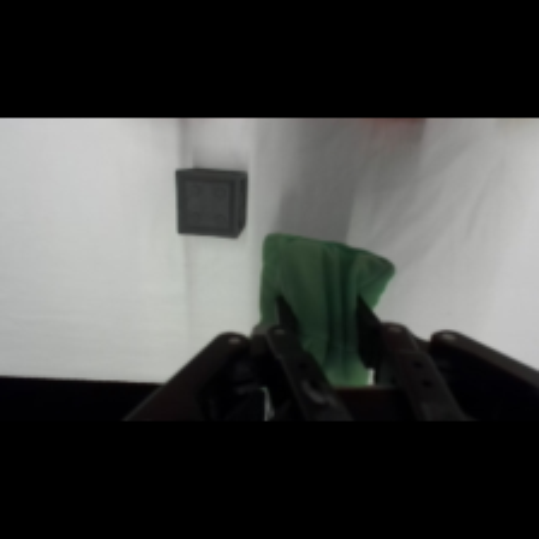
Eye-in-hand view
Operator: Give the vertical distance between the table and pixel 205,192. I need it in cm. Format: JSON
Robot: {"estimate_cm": 4.7}
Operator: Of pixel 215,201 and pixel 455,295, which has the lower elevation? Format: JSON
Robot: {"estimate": "pixel 455,295"}
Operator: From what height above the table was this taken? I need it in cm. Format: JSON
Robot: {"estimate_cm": 30.6}
